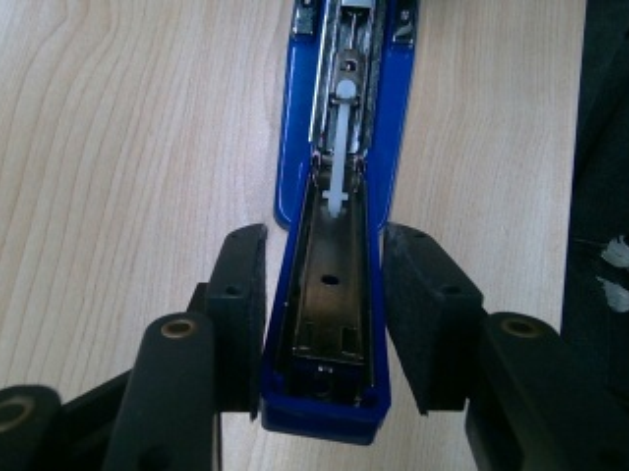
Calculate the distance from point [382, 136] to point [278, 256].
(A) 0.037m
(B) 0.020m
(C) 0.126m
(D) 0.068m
(D) 0.068m
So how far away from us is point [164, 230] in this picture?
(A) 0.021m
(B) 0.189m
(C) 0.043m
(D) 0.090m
(B) 0.189m
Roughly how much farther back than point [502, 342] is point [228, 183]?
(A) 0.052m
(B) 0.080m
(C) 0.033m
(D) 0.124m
(D) 0.124m
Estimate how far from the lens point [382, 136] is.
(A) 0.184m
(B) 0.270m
(A) 0.184m
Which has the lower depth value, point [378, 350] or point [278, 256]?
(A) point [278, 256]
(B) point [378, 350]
(B) point [378, 350]
